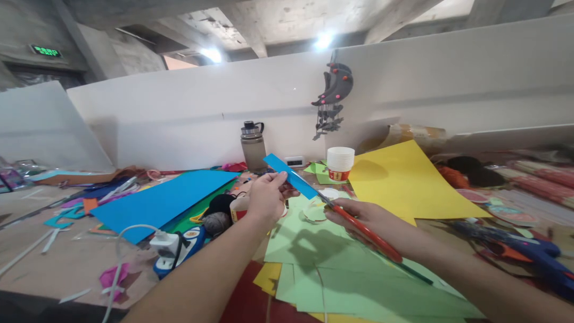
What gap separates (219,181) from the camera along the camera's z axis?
0.548m

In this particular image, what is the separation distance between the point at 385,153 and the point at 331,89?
28.7cm

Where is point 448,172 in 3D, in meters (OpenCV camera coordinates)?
(0.447, 0.037, 0.530)

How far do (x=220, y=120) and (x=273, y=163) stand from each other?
39.9 centimetres

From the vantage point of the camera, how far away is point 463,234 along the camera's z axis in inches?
13.49

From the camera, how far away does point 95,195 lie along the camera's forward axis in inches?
19.67

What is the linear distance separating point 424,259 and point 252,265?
0.773 ft

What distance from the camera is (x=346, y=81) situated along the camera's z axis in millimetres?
417

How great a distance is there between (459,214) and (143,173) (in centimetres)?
97.5

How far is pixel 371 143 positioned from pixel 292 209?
437 mm

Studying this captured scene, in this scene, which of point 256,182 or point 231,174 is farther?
point 231,174

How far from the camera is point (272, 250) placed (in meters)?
0.308

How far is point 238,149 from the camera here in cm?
64.4

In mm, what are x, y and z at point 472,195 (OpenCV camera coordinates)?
(413, 99, 437)

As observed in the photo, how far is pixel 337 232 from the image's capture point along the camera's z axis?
347mm

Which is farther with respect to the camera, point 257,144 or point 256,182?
point 257,144

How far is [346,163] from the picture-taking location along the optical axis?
49.3 centimetres

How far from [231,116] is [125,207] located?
0.495 metres

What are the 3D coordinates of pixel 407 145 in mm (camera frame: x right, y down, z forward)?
(333, -63, 509)

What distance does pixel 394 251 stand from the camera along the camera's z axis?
0.217m
